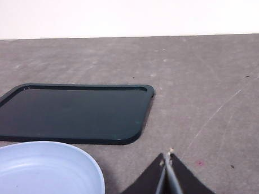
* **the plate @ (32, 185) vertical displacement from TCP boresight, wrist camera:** down 4.3 in
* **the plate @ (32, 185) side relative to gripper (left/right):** left
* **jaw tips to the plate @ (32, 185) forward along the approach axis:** 5.2 in
